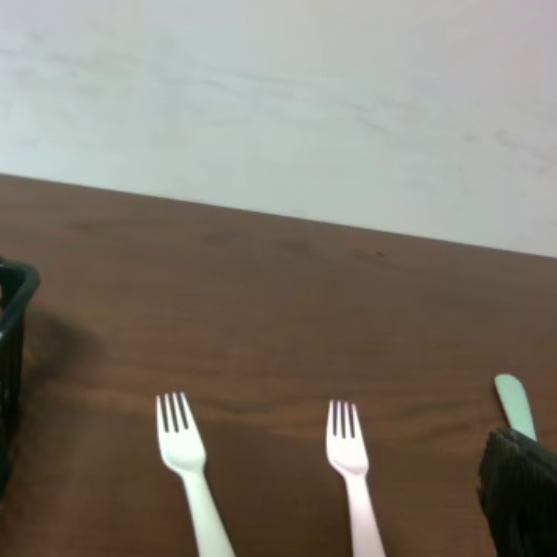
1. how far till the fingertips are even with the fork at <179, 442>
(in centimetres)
17 cm.
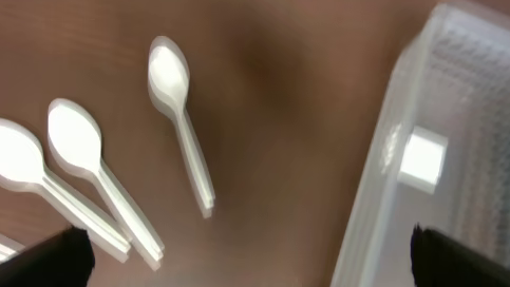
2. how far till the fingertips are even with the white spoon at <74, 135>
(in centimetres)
21 cm.
